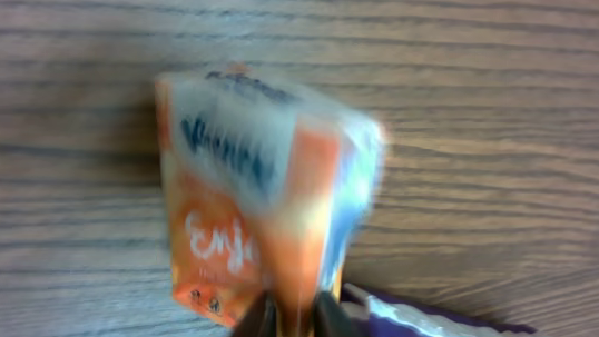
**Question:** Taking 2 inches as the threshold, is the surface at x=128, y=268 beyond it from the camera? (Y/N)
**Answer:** Y

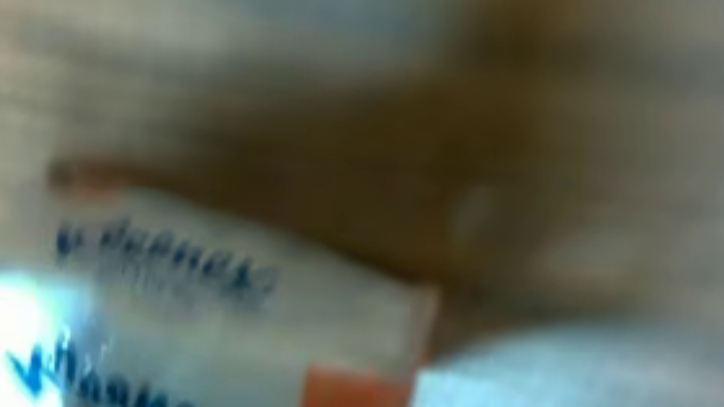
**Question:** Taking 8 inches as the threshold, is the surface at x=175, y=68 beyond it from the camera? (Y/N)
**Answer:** N

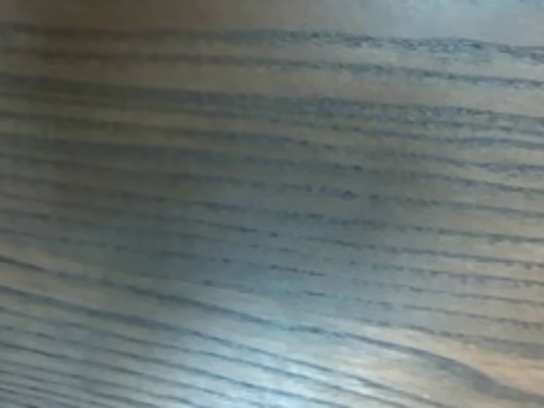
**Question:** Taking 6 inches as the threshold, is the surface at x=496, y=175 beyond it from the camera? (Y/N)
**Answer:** Y

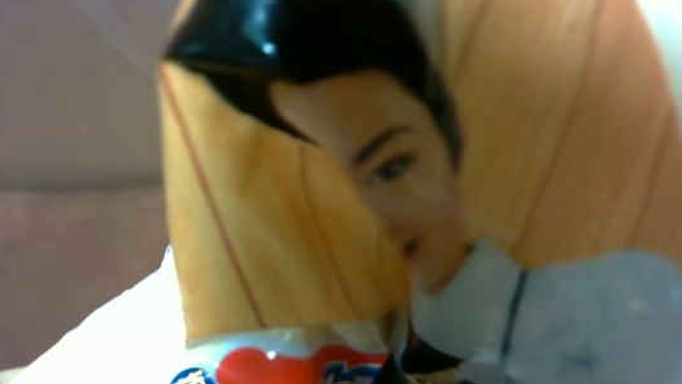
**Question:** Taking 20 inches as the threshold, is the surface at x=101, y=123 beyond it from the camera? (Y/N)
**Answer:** N

